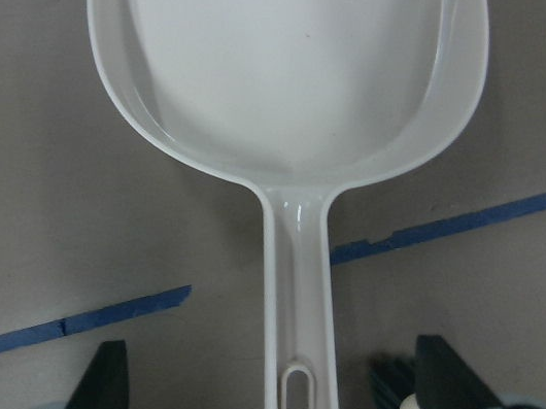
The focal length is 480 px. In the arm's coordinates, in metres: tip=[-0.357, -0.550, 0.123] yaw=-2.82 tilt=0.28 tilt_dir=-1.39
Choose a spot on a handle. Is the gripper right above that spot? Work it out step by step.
Handle: at (301, 358)
Spot straight below the gripper: (246, 309)
Gap right in the image ≈ 0.019 m
Gap up in the image ≈ -0.013 m
Image right, in the arm's axes = (cos(yaw), sin(yaw)) = (cos(-2.82), sin(-2.82)) = (-0.949, -0.316)
Image up, in the arm's axes = (-sin(yaw), cos(yaw)) = (0.316, -0.949)
Move = gap right × image right + gap up × image up = 0.019 × (-0.949, -0.316) + (-0.013) × (0.316, -0.949) = (-0.022, 0.006) m
Goal = tip + move = (-0.357, -0.550) + (-0.022, 0.006) = (-0.379, -0.544) m
Distance to move = √((-0.022)² + 0.006²) = 0.023 m
Lined up (within 0.02 m)? 0.023 ≥ 0.02, so no
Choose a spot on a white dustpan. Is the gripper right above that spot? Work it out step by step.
White dustpan: at (303, 73)
Spot straight below the gripper: (246, 309)
Gap right in the image ≈ 0.040 m
Gap up in the image ≈ 0.144 m
Image right, in the arm's axes = (cos(yaw), sin(yaw)) = (cos(-2.82), sin(-2.82)) = (-0.949, -0.316)
Image up, in the arm's axes = (-sin(yaw), cos(yaw)) = (0.316, -0.949)
Move = gap right × image right + gap up × image up = 0.040 × (-0.949, -0.316) + 0.144 × (0.316, -0.949) = (0.008, -0.149) m
Goal = tip + move = (-0.357, -0.550) + (0.008, -0.149) = (-0.349, -0.699) m
Distance to move = √(0.008² + (-0.149)²) = 0.149 m
Lined up (within 0.02 m)? 0.149 ≥ 0.02, so no
